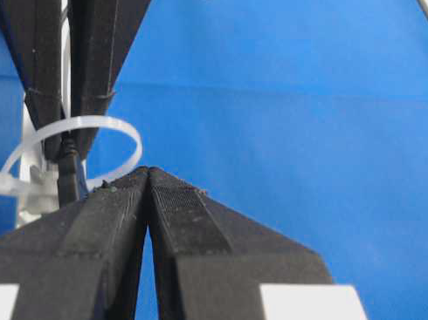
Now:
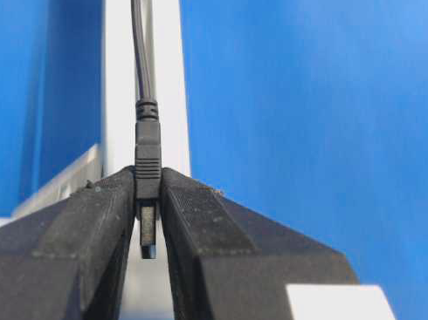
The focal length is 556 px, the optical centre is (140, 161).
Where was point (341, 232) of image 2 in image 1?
out of view
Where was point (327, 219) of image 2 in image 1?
out of view
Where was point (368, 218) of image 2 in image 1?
out of view
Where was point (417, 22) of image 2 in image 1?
[351, 267]
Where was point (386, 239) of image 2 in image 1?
out of view
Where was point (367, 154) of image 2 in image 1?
out of view
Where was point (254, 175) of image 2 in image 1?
out of view
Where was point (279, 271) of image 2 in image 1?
on the gripper
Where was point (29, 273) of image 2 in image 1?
on the gripper
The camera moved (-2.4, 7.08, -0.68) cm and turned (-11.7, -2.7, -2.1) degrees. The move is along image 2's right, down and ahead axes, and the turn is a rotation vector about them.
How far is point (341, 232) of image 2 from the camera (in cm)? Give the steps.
Same point in image 1: out of view, so can't triangulate
Depth by eye ≈ 22.0 cm
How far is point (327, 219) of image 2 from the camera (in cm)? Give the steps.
Same point in image 1: out of view, so can't triangulate
Depth by eye ≈ 22.2 cm
